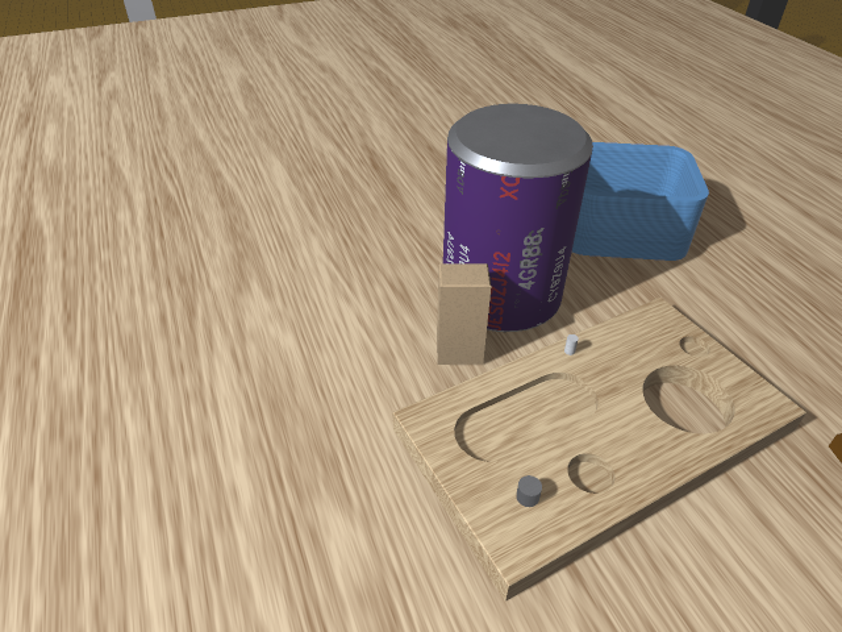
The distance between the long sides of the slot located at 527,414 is 3 centimetres.
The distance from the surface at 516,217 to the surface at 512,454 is 12 centimetres.
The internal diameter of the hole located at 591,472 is 2 centimetres.
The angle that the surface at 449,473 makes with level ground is 0°.
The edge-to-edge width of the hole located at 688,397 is 4 centimetres.
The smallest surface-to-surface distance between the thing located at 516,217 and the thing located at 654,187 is 3 centimetres.
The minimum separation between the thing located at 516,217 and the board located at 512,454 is 2 centimetres.
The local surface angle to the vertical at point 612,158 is 0°.
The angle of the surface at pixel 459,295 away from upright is 0°.
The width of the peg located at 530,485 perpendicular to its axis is 1 centimetre.
